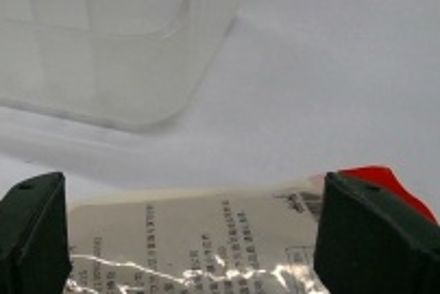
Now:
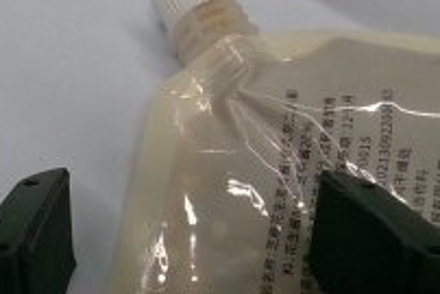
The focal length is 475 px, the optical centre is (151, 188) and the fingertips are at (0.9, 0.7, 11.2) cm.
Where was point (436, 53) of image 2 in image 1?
[148, 198]
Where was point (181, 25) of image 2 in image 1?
out of view
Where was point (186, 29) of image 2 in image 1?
out of view
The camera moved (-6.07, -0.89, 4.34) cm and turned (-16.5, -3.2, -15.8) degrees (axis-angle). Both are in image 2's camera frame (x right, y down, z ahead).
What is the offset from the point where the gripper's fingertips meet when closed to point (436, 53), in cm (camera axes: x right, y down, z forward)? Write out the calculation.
Match in image 1: (148, 198)
Lens distortion: small
Corrected for the turn = (148, 198) rotated by (16.5, 3.2, 15.8) degrees = (191, 62)
Parallax in x = 191 − 436 = -245 px
Pixels from centre = 191 − 151 = 40 px
Depth = (focal length × move right − pixels from centre × move ahead) / parallax = (475 × (-6.07) − 40 × 4.34) / (-245) = (-2883.25 − 173.6) / (-245) = -3056.85 / (-245) = 12.5 cm
Right of the camera = (x − centre x) × depth / focal length = (436 − 151) × 12.5 / 475 = 7.5 cm
Down from the camera = (y − centre y) × depth / focal length = (53 − 188) × 12.5 / 475 = -3.6 cm
From the fingertips = (right, down, depth) − fingertips = (7.5, -3.6, 12.5) − (0.9, 0.7, 11.2) = (6.6, -4.3, 1.3) cm
Between the fingers? no
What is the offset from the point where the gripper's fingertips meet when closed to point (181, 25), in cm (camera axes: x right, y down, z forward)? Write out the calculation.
Match in image 1: out of view, so can't triangulate
Depth ≈ 12.9 cm
Right of the camera = (x − centre x) × depth / focal length = (181 − 151) × 12.9 / 475 = 0.8 cm
Down from the camera = (y − centre y) × depth / focal length = (25 − 188) × 12.9 / 475 = -4.4 cm
From the fingertips = (right, down, depth) − fingertips = (0.8, -4.4, 12.9) − (0.9, 0.7, 11.2) = (-0.1, -5.1, 1.7) cm
Between the fingers? no
